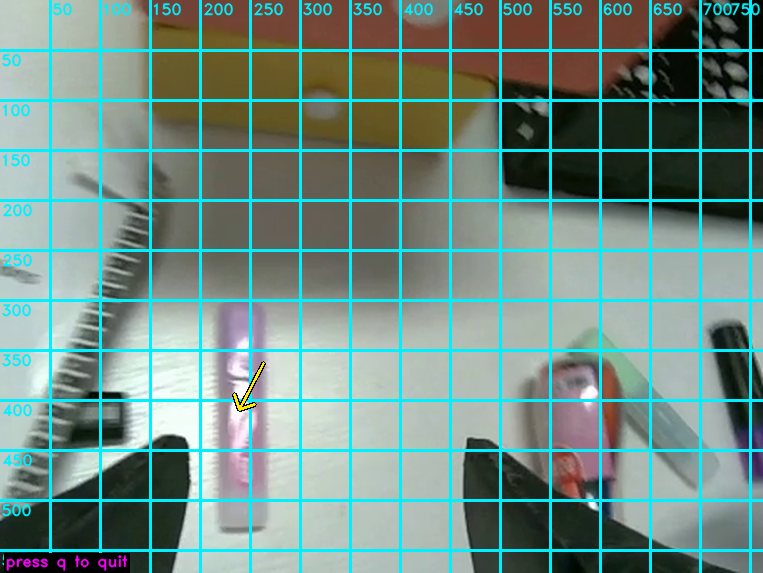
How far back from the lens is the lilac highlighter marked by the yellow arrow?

33.2 centimeters

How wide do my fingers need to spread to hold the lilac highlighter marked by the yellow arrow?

2.4 centimeters

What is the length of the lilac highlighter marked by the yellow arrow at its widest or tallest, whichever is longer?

11.8 centimeters

